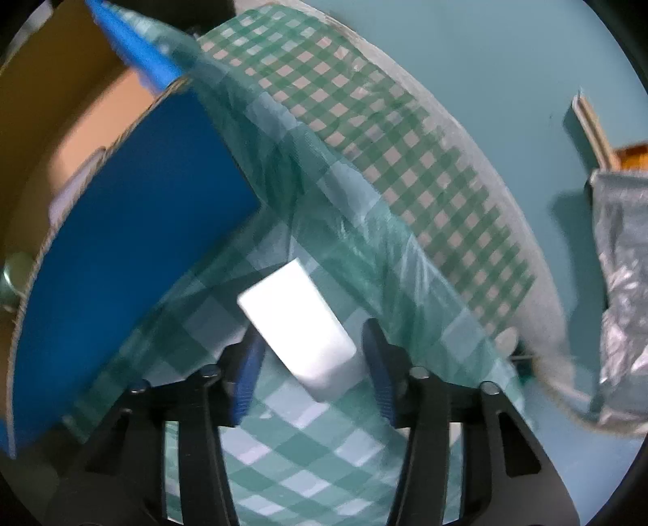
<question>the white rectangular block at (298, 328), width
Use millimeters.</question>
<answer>28 millimeters.</answer>
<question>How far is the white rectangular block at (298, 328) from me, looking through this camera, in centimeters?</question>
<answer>9.5 centimeters.</answer>
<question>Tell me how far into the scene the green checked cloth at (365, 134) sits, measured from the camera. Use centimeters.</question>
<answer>46.3 centimeters.</answer>
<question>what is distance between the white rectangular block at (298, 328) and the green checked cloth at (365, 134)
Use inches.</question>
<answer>19.0 inches.</answer>
